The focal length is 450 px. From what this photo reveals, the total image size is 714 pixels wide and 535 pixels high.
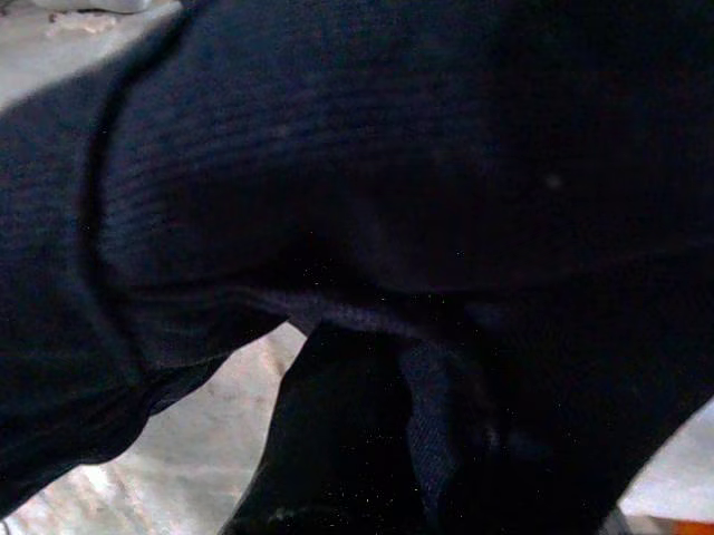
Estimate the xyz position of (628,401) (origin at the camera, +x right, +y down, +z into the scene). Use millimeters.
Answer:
(34, 17, 57)

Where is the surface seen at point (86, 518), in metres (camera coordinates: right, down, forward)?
(-0.413, 0.391, 0.690)

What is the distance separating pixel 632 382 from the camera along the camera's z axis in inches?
2.22

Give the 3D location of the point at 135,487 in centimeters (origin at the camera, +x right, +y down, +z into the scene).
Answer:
(-35.1, 35.6, 71.4)

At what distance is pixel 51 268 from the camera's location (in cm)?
5.7

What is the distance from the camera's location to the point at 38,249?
0.184ft

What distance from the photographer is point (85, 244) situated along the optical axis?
2.17 inches

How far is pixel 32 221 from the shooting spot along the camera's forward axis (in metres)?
0.055

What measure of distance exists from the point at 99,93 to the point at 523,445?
0.067 meters

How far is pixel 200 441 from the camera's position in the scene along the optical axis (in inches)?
29.63

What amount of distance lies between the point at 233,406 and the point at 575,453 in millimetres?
800

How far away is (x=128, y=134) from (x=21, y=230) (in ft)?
0.060

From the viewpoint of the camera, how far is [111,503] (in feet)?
2.303

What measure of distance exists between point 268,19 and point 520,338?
0.049 m

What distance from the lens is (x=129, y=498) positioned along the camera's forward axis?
0.707 meters

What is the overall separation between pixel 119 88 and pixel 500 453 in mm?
64

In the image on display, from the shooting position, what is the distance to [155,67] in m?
0.054
